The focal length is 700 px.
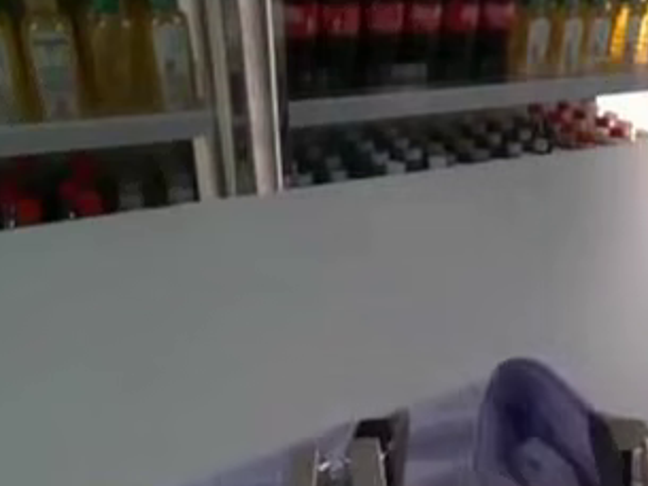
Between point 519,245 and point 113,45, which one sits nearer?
point 519,245

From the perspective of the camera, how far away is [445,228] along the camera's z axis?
522 millimetres

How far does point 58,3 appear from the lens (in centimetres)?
97.4

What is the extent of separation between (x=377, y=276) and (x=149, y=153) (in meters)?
0.888

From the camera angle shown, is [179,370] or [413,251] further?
[413,251]

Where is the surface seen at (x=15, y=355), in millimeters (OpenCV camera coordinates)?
(-154, 58, 393)

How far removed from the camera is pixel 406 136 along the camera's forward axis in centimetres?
139.9

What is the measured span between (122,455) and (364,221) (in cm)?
26.5

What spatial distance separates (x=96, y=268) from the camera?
476mm

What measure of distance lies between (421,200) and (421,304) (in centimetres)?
16.3

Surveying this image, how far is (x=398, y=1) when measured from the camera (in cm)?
109.8

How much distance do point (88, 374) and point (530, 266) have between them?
27.8 cm

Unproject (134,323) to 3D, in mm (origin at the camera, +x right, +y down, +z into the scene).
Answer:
(-102, 45, 417)

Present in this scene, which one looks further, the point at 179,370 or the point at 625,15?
the point at 625,15

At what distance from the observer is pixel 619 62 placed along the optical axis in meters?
1.281

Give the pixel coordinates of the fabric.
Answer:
[536,423]

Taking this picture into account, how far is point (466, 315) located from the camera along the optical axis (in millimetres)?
416

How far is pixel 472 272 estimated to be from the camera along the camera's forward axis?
46.1 centimetres
